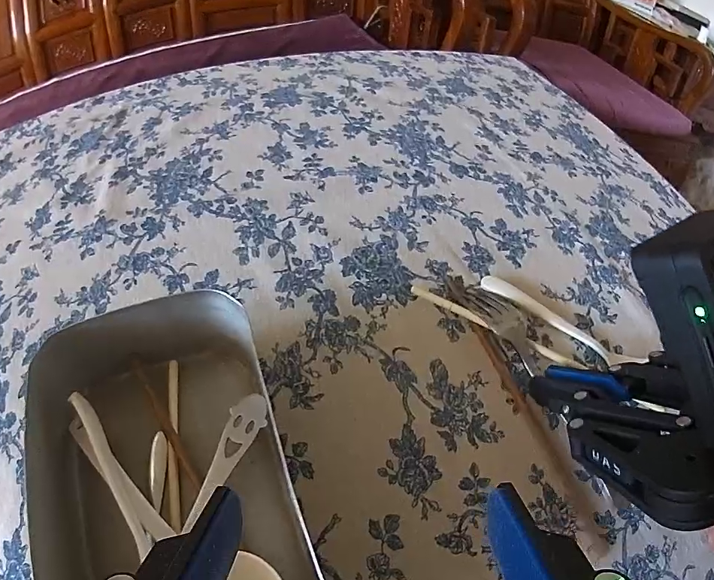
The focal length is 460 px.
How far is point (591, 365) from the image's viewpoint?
28.4cm

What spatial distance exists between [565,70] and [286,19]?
2.406 ft

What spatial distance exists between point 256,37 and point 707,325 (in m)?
1.161

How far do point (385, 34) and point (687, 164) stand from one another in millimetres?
933

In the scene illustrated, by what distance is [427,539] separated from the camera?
20.4cm

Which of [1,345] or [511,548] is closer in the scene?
[511,548]

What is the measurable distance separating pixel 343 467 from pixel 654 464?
0.502ft

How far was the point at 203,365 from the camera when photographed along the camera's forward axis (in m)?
0.260

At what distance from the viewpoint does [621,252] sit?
14.67 inches

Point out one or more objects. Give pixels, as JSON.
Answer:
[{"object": "metal tray", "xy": [271, 445]}]

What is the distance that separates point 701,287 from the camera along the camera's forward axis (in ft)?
0.388

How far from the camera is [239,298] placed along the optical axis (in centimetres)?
30.2

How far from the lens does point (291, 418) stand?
246mm

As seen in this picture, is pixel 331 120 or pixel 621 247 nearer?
pixel 621 247

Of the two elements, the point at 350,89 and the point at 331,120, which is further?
the point at 350,89

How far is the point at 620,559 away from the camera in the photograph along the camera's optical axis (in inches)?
7.67

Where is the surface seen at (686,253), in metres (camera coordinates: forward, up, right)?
(0.122, 0.017, 0.105)

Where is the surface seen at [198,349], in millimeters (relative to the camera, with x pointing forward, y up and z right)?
(259, -33, -93)
